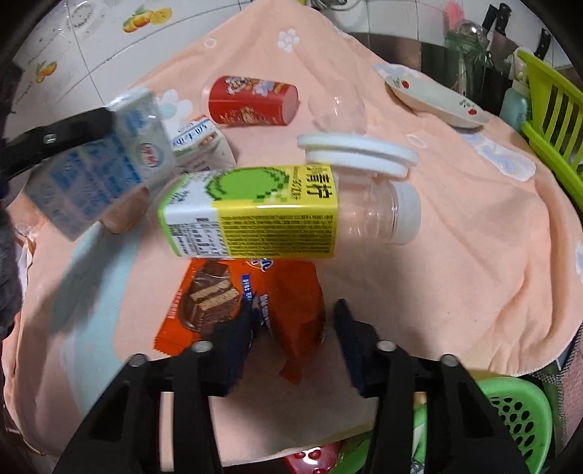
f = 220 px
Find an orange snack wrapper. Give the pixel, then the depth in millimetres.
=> (291, 291), 116 mm
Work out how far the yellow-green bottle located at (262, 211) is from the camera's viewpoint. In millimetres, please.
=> It's 108 mm away.
